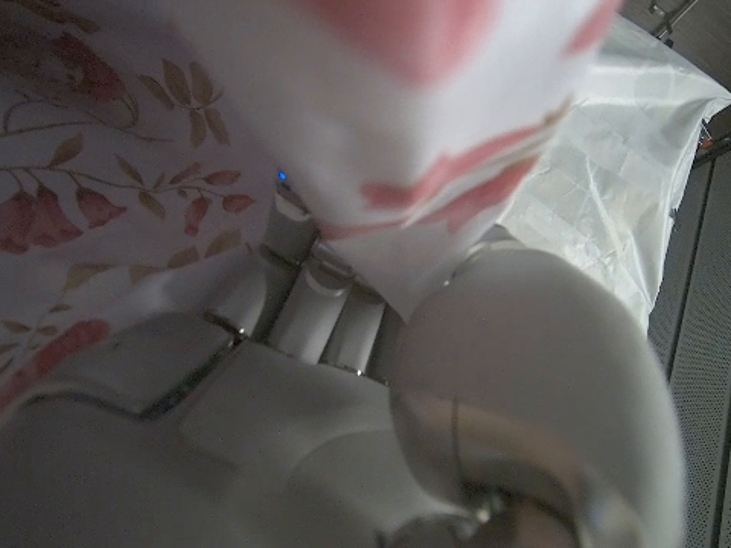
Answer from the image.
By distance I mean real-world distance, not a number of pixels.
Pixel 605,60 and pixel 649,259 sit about 34.3 cm from each other.
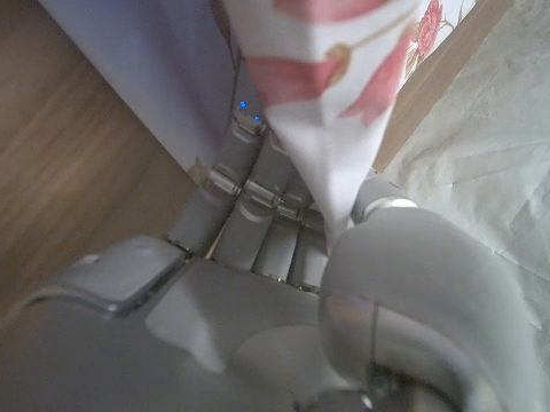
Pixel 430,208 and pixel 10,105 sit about 58.2 cm from each other.
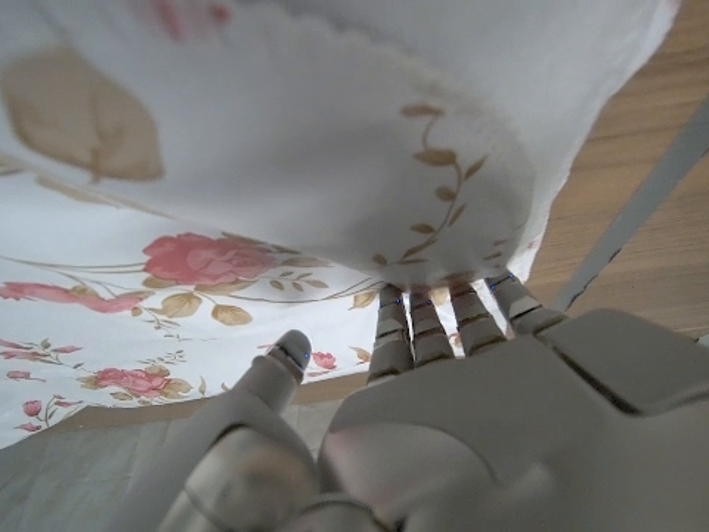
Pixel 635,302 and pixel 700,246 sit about 5.5 cm from each other.
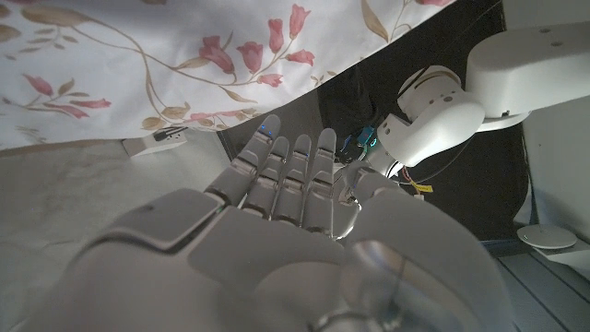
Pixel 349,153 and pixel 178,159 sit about 57.9 cm from each other.
